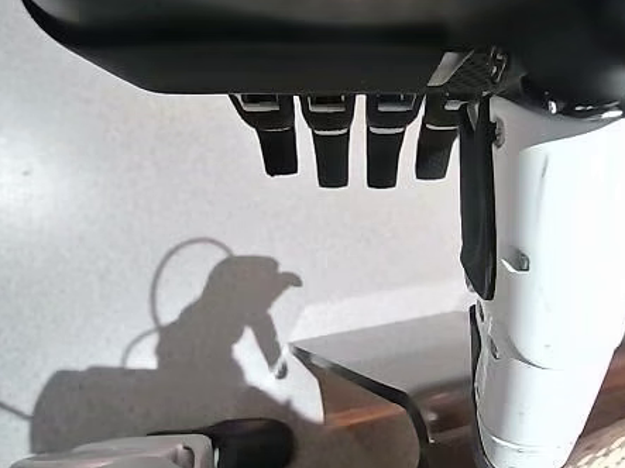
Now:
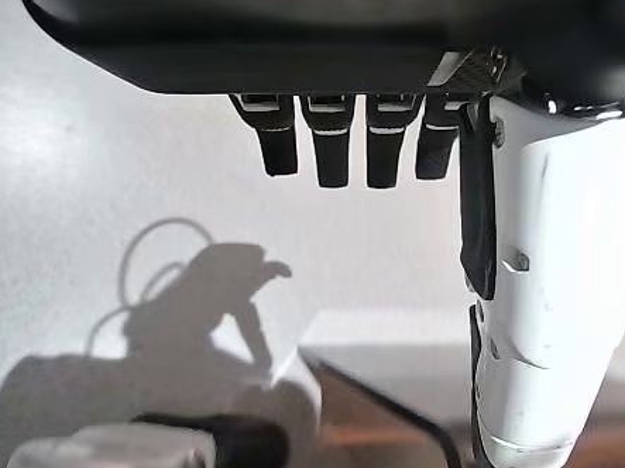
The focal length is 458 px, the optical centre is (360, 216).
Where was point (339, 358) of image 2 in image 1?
[330, 348]
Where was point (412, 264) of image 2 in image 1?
[387, 247]
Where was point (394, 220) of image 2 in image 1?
[363, 208]
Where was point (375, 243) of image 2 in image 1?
[348, 233]
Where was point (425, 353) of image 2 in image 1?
[413, 330]
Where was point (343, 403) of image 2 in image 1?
[341, 391]
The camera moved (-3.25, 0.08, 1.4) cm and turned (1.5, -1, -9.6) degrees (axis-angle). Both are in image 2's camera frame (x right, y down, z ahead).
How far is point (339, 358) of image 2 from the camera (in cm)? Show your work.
In image 1: (330, 348)
Lens distortion: small
Without the rotation = (330, 348) rotated by (-1.5, 1, 9.6) degrees = (315, 355)
Disparity in x = 315 − 339 = -24 px
Pixels from centre = 315 − 360 = -45 px
Depth = (focal length × move right − pixels from centre × move ahead) ÷ disparity = (458 × (-3.25) − (-45) × 1.4) ÷ (-24) = (-1488.5 − (-63)) ÷ (-24) = -1425.5 ÷ (-24) = 59.4 cm
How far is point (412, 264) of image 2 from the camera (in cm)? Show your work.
In image 1: (387, 247)
Lens distortion: small
Without the rotation = (387, 247) rotated by (-1.5, 1, 9.6) degrees = (388, 264)
Disparity in x = 388 − 412 = -24 px
Pixels from centre = 388 − 360 = 28 px
Depth = (focal length × move right − pixels from centre × move ahead) ÷ disparity = (458 × (-3.25) − 28 × 1.4) ÷ (-24) = (-1488.5 − 39.2) ÷ (-24) = -1527.7 ÷ (-24) = 63.7 cm
